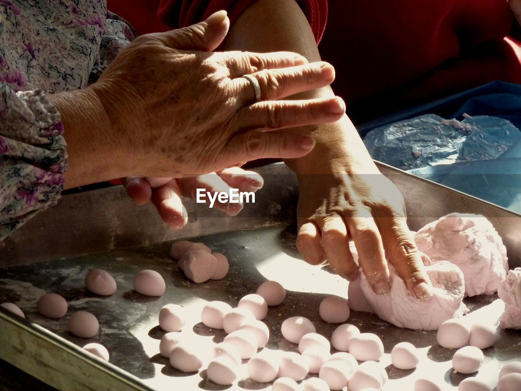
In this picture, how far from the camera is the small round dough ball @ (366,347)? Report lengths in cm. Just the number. 70.6
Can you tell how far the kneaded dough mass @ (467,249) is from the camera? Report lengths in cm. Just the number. 80.0
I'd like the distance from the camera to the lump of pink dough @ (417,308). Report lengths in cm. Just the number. 74.1
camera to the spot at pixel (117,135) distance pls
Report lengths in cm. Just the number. 66.6
